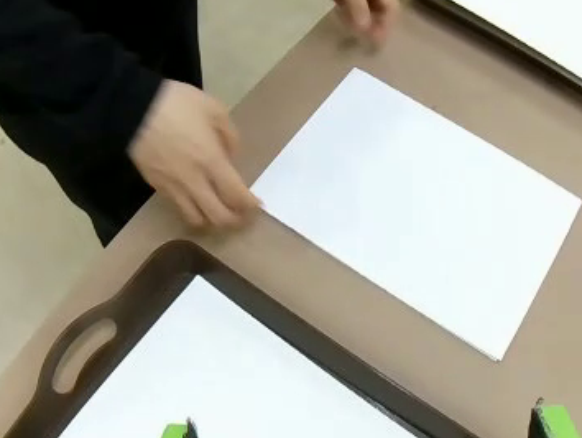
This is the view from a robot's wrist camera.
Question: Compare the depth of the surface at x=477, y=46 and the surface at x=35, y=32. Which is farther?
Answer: The surface at x=477, y=46.

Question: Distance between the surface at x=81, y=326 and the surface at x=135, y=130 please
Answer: Approx. 0.181 metres.

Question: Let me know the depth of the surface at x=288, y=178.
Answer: Approx. 0.605 metres.

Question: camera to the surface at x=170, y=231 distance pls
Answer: Approx. 0.579 metres.

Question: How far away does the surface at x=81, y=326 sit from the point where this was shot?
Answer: Approx. 0.508 metres.

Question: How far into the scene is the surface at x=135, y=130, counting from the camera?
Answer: Approx. 0.504 metres.

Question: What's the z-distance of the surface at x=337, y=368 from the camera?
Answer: Approx. 0.511 metres.

